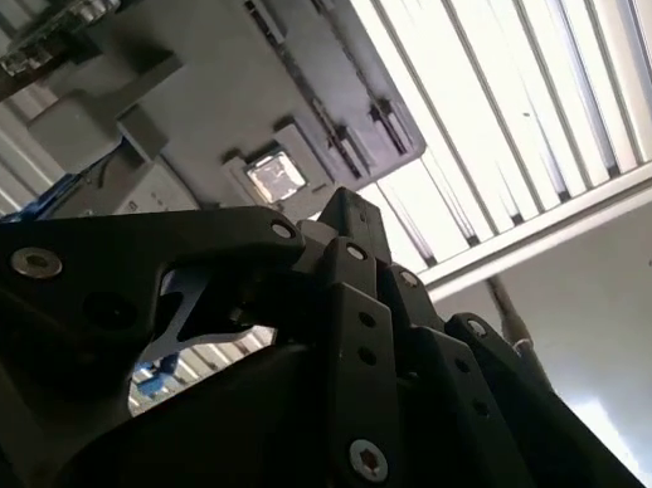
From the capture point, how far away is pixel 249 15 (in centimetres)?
29.8

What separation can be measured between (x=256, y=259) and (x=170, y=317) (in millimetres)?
20

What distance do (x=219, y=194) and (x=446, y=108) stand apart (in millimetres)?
181

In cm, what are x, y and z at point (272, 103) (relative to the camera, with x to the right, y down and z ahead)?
(-3.7, -9.8, 34.5)

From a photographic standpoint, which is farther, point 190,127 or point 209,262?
point 190,127

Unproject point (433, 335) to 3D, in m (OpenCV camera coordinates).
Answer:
(0.021, 0.018, 0.096)

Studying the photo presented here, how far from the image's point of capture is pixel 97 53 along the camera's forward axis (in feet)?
1.072

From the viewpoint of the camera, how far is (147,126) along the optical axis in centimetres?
34.6

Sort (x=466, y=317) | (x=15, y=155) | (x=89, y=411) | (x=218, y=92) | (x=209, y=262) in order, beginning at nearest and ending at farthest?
(x=89, y=411)
(x=209, y=262)
(x=466, y=317)
(x=218, y=92)
(x=15, y=155)

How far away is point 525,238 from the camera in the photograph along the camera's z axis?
16.26 inches

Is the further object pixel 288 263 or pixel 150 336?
pixel 288 263

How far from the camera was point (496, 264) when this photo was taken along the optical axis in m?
0.423

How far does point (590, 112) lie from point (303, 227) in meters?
0.315

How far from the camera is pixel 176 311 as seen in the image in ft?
0.306

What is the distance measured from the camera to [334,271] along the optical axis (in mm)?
106

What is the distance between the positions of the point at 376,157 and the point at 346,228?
0.239 m

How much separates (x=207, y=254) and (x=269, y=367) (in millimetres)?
26

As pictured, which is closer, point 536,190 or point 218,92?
point 218,92

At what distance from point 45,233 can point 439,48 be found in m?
0.310

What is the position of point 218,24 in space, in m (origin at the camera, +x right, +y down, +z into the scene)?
(-0.070, -0.142, 0.318)

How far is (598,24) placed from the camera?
0.321 m

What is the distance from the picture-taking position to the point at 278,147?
354mm

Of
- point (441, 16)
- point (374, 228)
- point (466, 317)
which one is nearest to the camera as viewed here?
point (466, 317)
